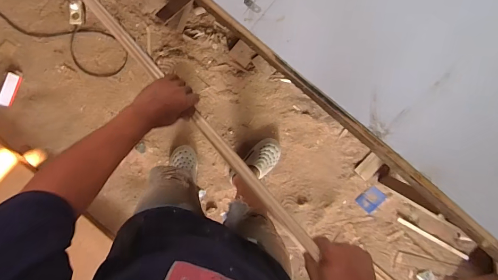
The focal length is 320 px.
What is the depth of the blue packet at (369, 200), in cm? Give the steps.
Edge pixels: (380, 190), (361, 209)
Actual size ≈ 11.9 cm
Apparent size = √((380 − 361)² + (209 − 190)²) = 27 px
Distance = focal length × actual size / apparent size = 320 × 11.9 / 27 = 141.0 cm
